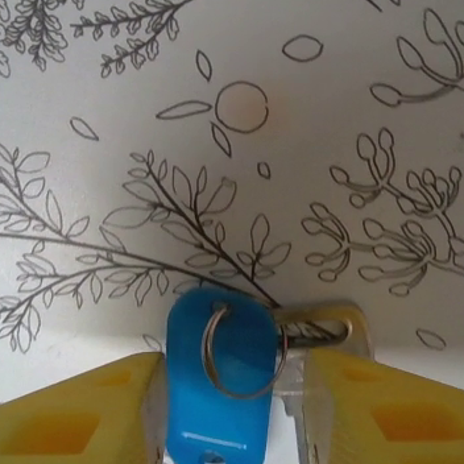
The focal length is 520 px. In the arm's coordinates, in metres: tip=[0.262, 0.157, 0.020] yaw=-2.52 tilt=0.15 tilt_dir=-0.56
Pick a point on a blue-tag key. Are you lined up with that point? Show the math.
Blue-tag key: pixel (201, 422)
Going straight down, the gripper lands at: (236, 366)
Offset right in the picture ≈ -0.007 m
Offset up in the picture ≈ -0.013 m
Picture right, in the arm's axes = (cos(yaw), sin(yaw)) = (cos(-2.52), sin(-2.52)) = (-0.813, -0.582)
Picture up, in the arm's axes = (-sin(yaw), cos(yaw)) = (0.582, -0.813)
Move = offset right × picture right + offset up × picture up = -0.007 × (-0.813, -0.582) + (-0.013) × (0.582, -0.813) = (-0.002, 0.015) m
Goal = tip + move = (0.262, 0.157) + (-0.002, 0.015) = (0.260, 0.172) m
Distance to move = √((-0.002)² + 0.015²) = 0.015 m
Lined up (within 0.02 m)? 0.015 < 0.02, so yes
